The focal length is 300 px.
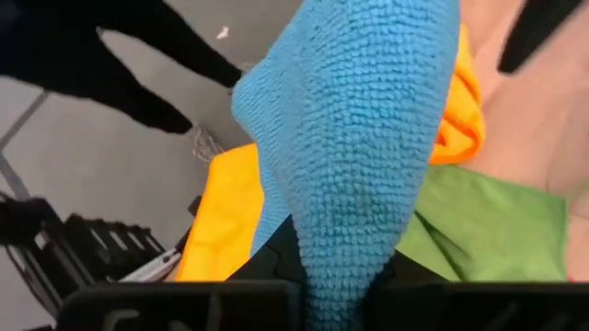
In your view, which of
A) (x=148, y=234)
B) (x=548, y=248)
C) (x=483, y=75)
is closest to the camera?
(x=548, y=248)

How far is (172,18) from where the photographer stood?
0.950 meters

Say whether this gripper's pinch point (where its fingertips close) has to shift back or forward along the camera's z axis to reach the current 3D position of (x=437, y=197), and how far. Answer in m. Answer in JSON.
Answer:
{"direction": "forward", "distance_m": 0.240}

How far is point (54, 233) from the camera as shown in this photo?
0.469 m

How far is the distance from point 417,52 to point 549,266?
1.102 ft

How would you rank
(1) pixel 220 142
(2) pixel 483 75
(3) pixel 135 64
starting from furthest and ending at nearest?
(3) pixel 135 64, (1) pixel 220 142, (2) pixel 483 75

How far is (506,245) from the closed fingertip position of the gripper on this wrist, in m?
0.279

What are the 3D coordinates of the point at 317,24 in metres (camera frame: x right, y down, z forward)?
(0.006, -0.035, 0.072)

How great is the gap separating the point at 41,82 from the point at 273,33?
1048 millimetres

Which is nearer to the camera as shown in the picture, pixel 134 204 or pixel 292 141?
pixel 292 141

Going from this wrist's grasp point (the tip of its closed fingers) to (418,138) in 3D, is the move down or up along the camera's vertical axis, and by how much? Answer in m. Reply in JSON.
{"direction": "up", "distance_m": 0.025}

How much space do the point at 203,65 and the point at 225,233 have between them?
93.1cm

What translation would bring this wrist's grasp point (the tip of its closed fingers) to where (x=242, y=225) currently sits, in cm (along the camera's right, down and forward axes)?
(-7.8, 6.1, 29.5)

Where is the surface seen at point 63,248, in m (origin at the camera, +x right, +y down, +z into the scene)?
(-0.354, 0.127, 0.457)

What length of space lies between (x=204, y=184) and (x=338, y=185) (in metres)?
1.399

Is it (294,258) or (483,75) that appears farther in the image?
(483,75)

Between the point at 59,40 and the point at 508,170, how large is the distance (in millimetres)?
968

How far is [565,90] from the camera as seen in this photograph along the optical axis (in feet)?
1.161

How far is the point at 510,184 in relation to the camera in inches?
13.34

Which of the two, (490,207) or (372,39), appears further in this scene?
(490,207)

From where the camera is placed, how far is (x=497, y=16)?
0.399m

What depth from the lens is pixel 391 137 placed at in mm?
65

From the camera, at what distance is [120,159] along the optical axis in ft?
5.149

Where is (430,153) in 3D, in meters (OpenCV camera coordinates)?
(0.032, -0.003, 0.069)

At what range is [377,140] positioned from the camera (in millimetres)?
65

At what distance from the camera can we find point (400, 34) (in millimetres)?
64
